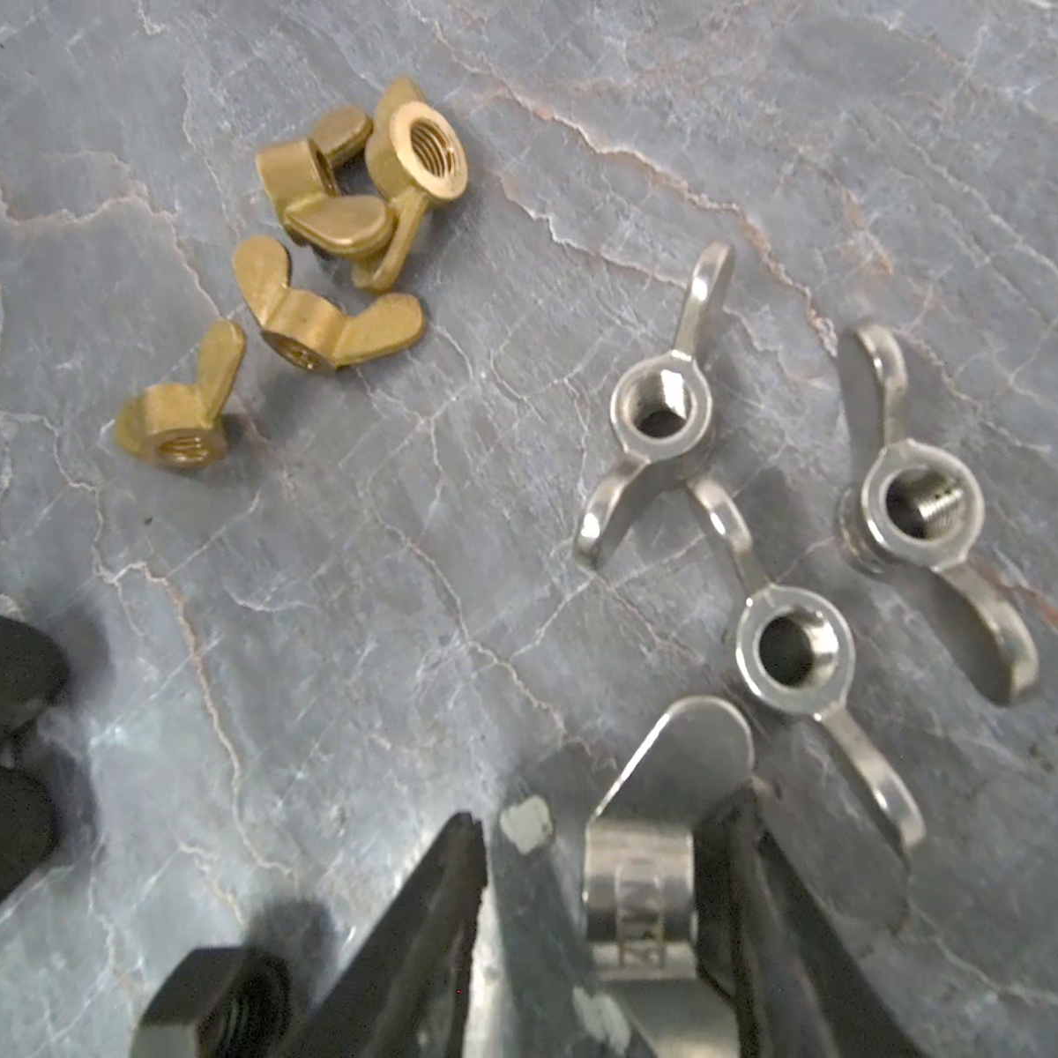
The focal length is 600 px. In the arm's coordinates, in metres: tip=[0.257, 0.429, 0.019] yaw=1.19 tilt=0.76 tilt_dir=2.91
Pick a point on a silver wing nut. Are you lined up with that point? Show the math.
Silver wing nut: at (634, 890)
Spot straight below the gripper: (590, 855)
Gap right in the image ~ 0.008 m
Gap up in the image ~ -0.002 m
Image right, in the arm's axes = (cos(yaw), sin(yaw)) = (cos(1.19), sin(1.19)) = (0.372, 0.928)
Image up, in the arm's axes = (-sin(yaw), cos(yaw)) = (-0.928, 0.372)
Move = gap right * image right + gap up * image up = 0.008 * (0.372, 0.928) + (-0.002) * (-0.928, 0.372) = (0.005, 0.007) m
Goal = tip + move = (0.257, 0.429) + (0.005, 0.007) = (0.262, 0.436) m
Distance to move = sqrt(0.005**2 + 0.007**2) = 0.009 m
Lined up (within 0.02 m)? 0.009 < 0.02, so yes
